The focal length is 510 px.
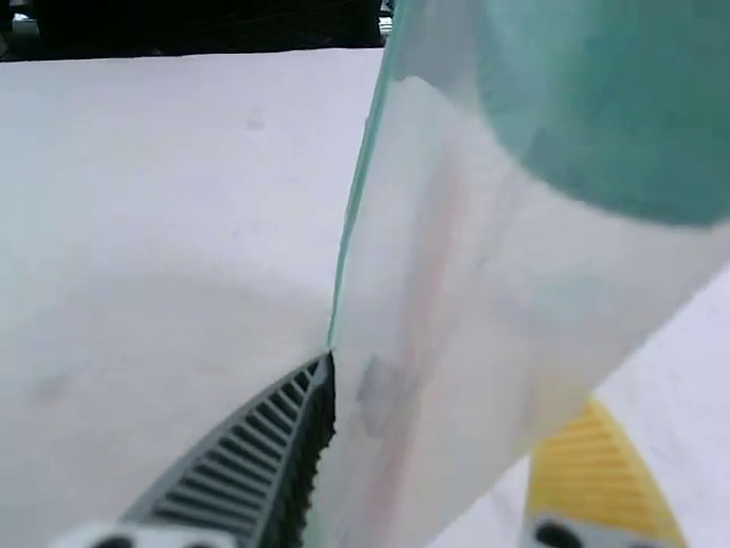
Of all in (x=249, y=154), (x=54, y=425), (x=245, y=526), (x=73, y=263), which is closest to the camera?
(x=245, y=526)

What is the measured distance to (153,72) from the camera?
41.8 cm

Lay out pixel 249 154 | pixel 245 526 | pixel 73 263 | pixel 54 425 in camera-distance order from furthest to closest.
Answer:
pixel 249 154, pixel 73 263, pixel 54 425, pixel 245 526

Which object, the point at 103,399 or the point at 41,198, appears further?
the point at 41,198

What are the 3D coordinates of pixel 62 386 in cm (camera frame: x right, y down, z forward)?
(-14.0, 5.2, 23.9)

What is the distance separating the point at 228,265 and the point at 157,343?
0.200 ft

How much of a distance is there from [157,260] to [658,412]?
28.3 cm

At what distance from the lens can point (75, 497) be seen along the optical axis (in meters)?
0.21

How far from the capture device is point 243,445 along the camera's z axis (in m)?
0.10

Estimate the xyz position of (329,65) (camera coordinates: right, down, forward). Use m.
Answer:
(-0.032, -0.186, 0.462)

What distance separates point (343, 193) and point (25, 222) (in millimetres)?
192

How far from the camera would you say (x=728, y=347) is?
12.03 inches

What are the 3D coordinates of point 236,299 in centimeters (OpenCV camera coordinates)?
(-7.1, 1.4, 28.4)

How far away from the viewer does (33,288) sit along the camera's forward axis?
0.27 metres

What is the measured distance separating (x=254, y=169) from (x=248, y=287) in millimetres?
104

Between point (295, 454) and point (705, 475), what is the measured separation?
240mm

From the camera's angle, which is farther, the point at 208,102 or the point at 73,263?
the point at 208,102

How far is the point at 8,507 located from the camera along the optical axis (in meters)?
0.20

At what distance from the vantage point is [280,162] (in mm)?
366

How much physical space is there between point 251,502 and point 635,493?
0.07 m

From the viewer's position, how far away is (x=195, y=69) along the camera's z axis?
16.90 inches

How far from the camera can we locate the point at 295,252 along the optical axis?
12.27 inches

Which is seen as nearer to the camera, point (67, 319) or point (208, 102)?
point (67, 319)
